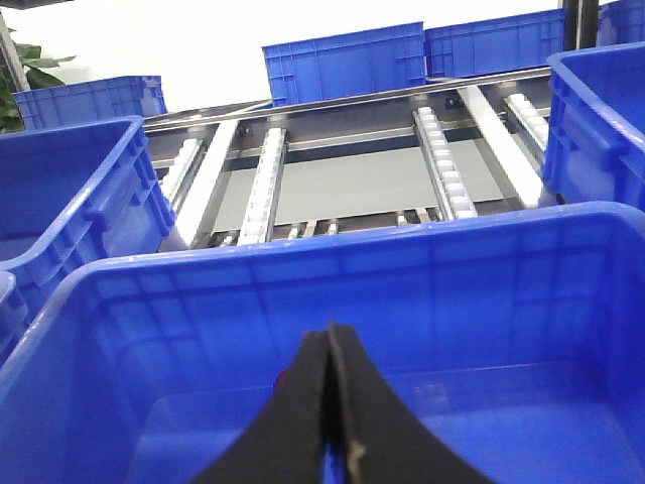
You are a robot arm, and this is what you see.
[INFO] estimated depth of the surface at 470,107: 36.0 in.
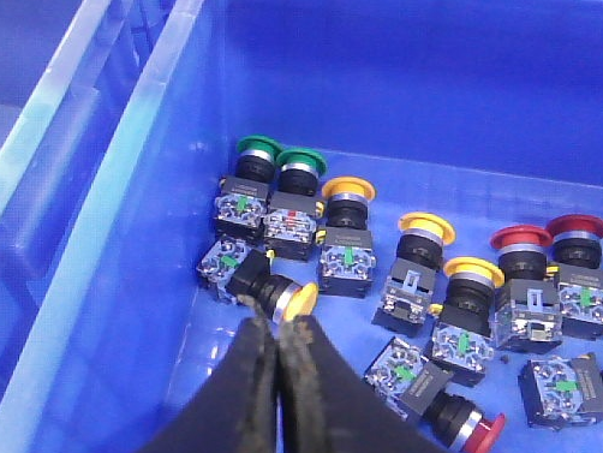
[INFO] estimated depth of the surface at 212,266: 15.0 in.
